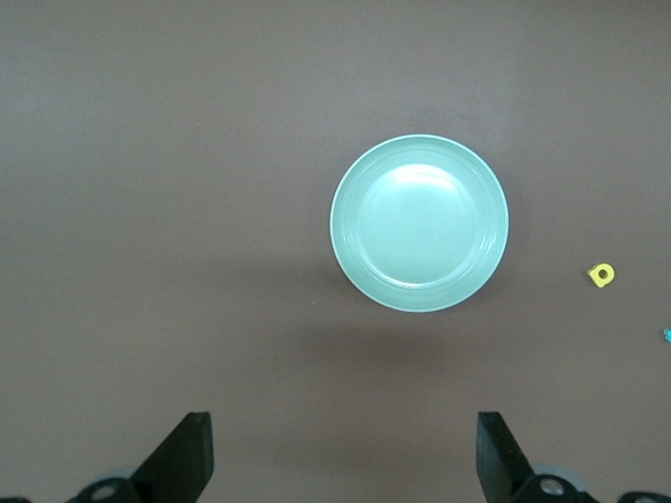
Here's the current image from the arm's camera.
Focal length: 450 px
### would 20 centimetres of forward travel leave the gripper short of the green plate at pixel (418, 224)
Yep.

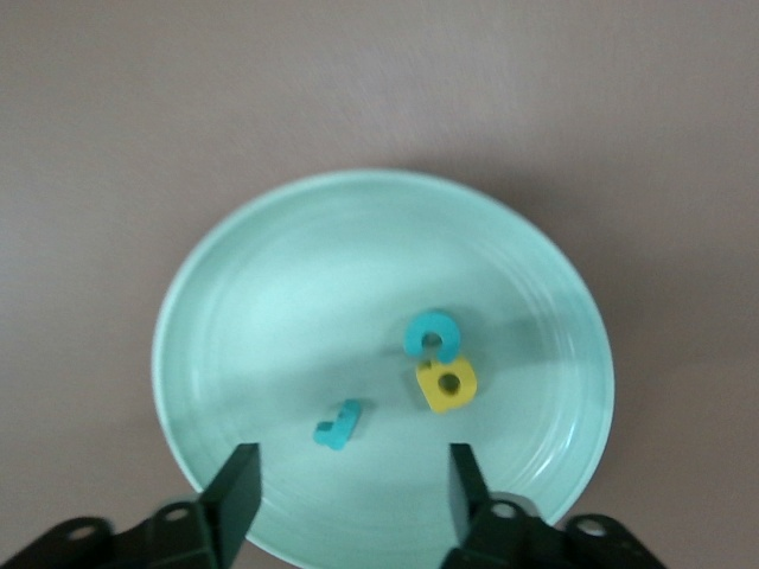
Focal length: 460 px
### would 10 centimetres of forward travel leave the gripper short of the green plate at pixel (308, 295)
Nope.

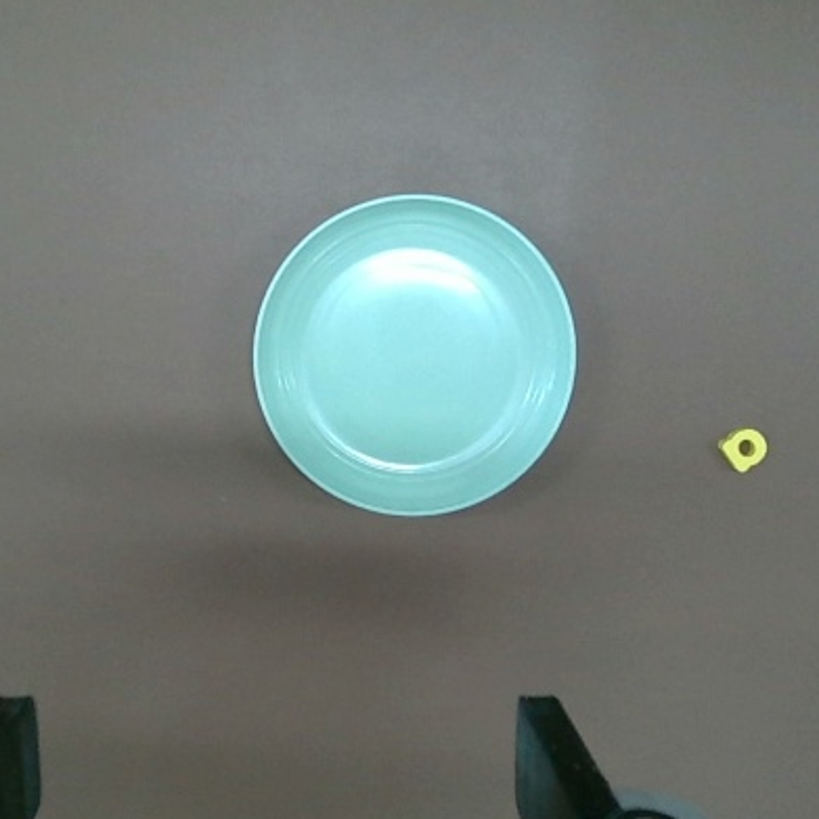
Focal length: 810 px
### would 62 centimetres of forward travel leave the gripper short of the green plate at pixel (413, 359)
Nope.

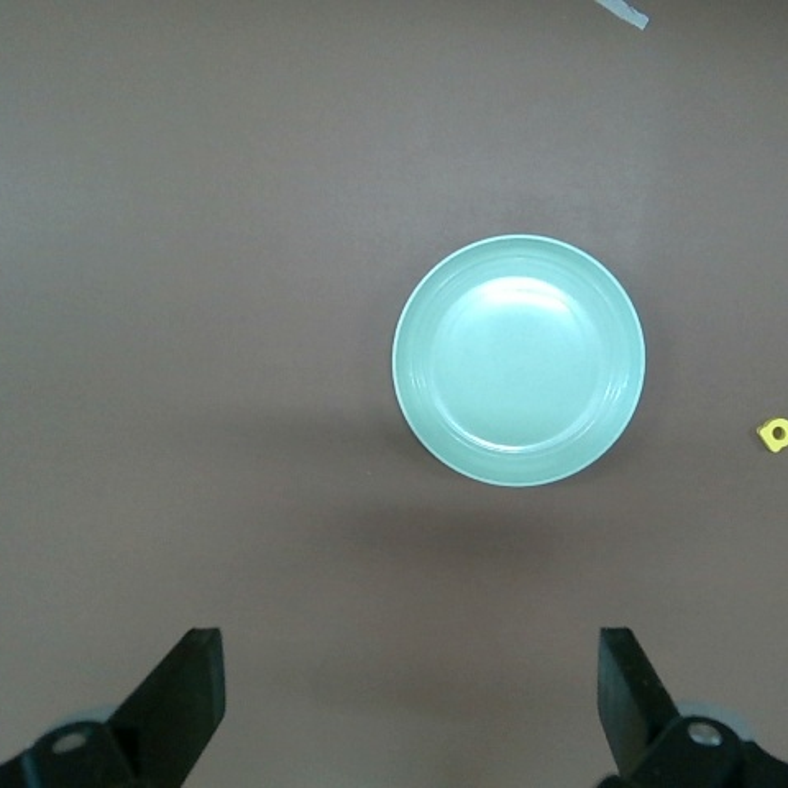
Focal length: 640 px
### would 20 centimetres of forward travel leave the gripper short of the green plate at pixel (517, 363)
Yep.

